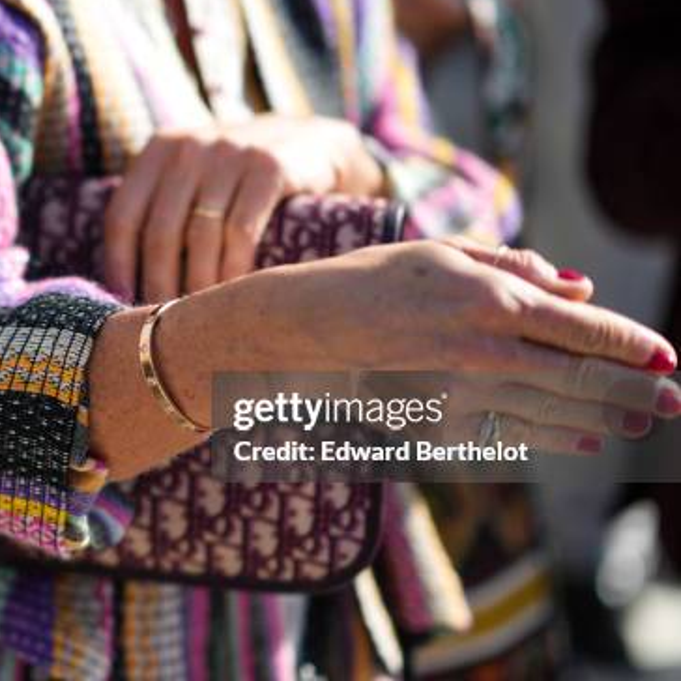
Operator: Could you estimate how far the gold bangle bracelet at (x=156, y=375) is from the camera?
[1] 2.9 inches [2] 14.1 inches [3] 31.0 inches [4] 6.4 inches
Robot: 3
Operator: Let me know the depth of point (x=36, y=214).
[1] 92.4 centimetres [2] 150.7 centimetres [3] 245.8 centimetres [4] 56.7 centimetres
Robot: 1
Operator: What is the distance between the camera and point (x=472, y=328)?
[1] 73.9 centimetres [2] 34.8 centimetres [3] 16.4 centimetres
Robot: 1
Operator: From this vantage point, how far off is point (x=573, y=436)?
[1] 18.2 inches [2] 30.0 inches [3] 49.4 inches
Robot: 2
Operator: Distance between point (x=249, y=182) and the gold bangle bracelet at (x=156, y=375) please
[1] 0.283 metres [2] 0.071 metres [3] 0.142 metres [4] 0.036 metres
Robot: 3
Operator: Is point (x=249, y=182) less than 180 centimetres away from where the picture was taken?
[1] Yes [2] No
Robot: 1
